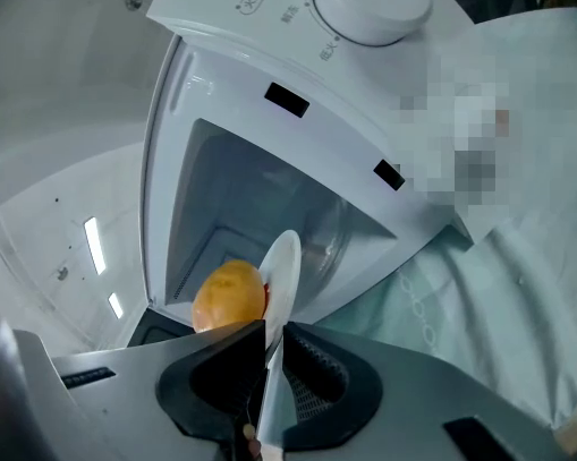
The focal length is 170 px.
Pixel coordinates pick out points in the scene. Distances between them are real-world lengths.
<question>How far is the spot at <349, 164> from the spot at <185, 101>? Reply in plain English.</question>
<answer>Between the spot at <349, 164> and the spot at <185, 101>, the distance is 10.7 cm.</answer>
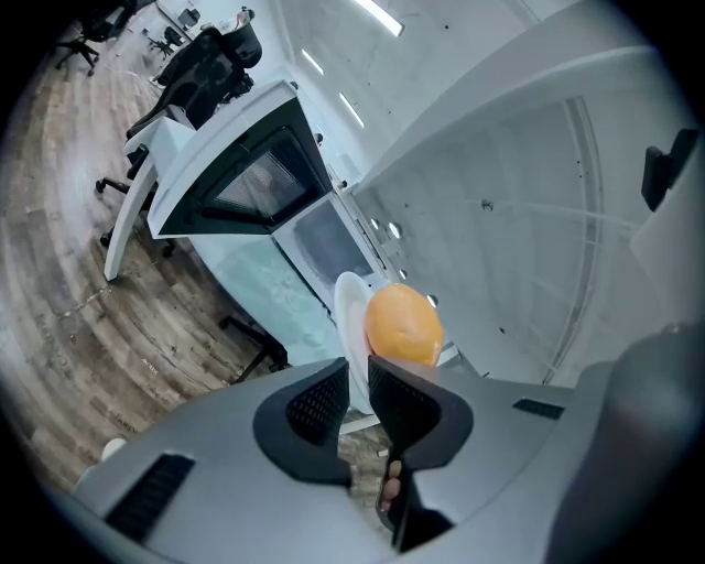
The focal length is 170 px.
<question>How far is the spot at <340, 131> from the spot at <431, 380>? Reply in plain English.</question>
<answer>Between the spot at <340, 131> and the spot at <431, 380>, the distance is 592.1 cm.</answer>
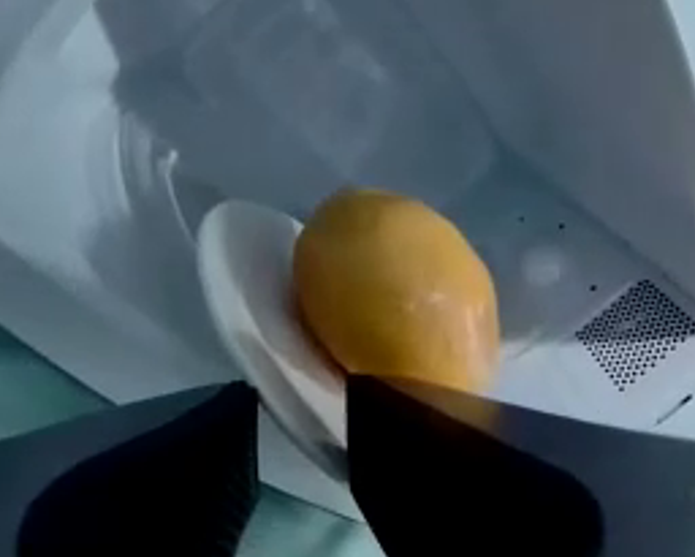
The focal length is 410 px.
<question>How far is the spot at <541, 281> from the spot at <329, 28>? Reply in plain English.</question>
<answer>Between the spot at <541, 281> and the spot at <329, 28>, the distance is 25.5 cm.</answer>
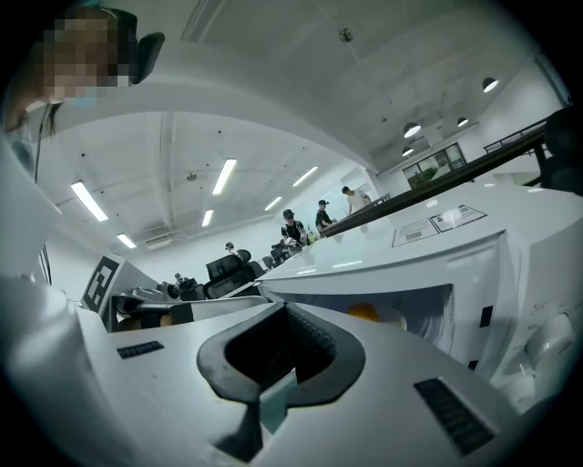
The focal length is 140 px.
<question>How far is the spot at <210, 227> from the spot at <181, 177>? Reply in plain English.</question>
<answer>Between the spot at <210, 227> and the spot at <181, 177>, the distance is 256.4 cm.</answer>
